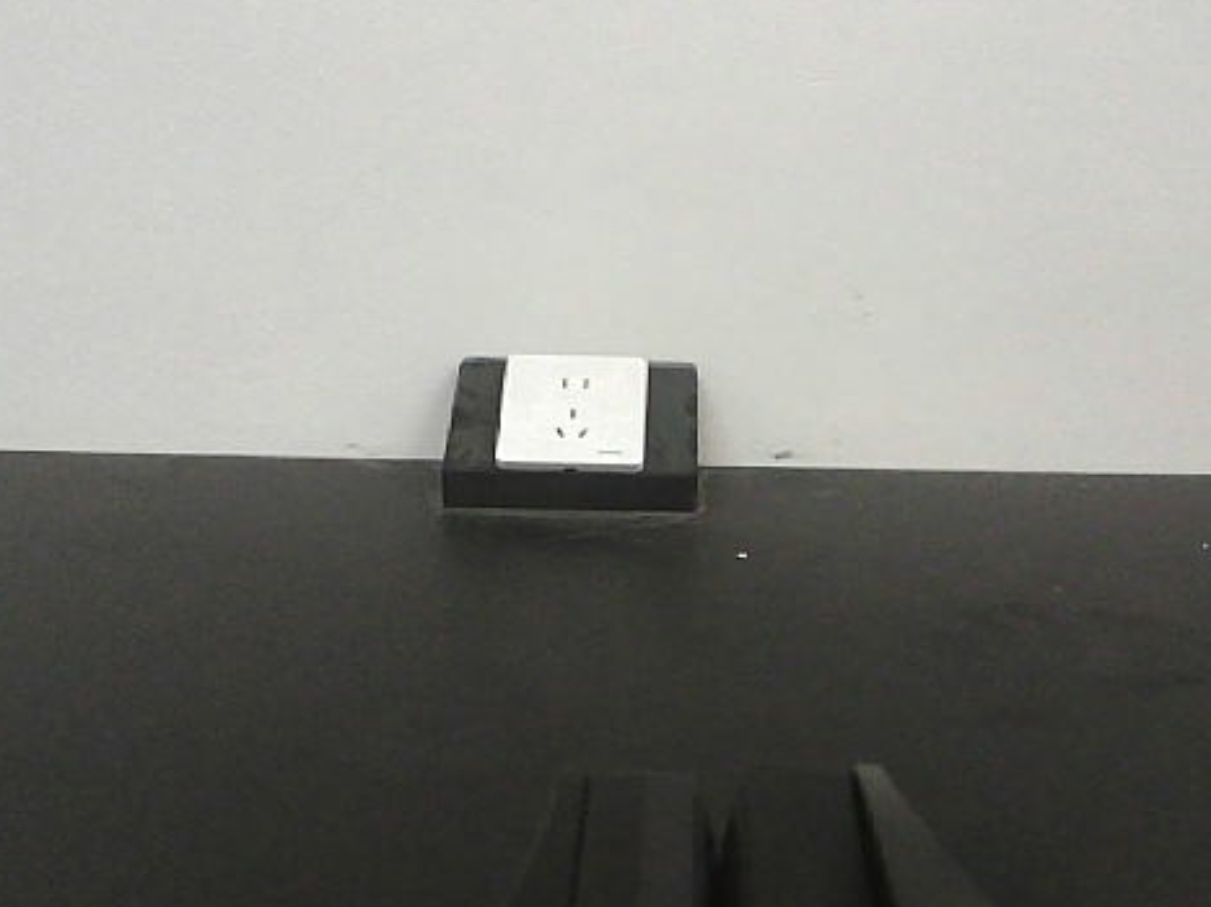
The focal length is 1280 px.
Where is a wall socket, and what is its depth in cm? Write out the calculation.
Location: (571, 408)
Edges: (501, 413), (646, 413)
Size in the image = 646 - 501 = 145 px
Physical size ≈ 8.5 cm
Depth = focal length × physical size / size in the image = 1280 × 8.5 / 145 = 75.0 cm
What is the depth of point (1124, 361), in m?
0.81
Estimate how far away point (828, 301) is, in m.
0.79
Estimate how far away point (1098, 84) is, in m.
0.75
